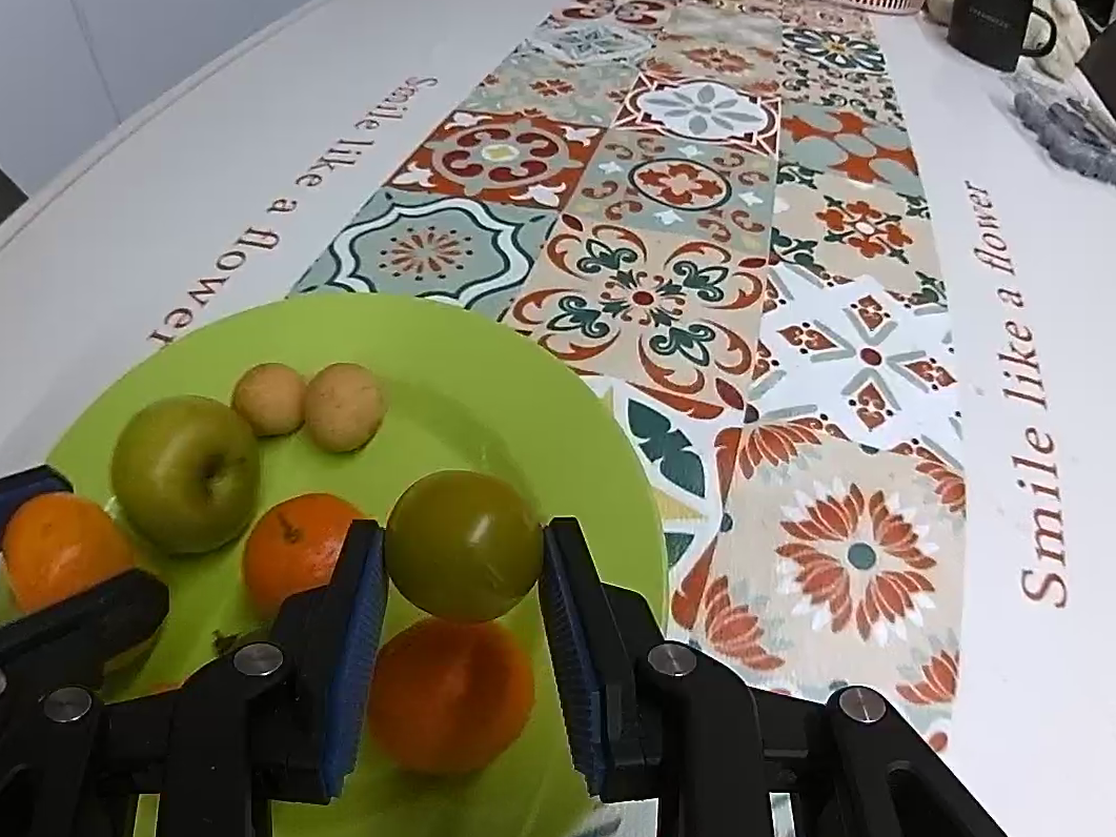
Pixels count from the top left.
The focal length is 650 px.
> When the wrist drifts left in the image from above the small orange near 59,543, is it going toward or away from the green fruit near 462,543?
away from
> If this photo were turned upside down, would the small orange near 59,543 show up to the right or left of the green fruit near 462,543?
right
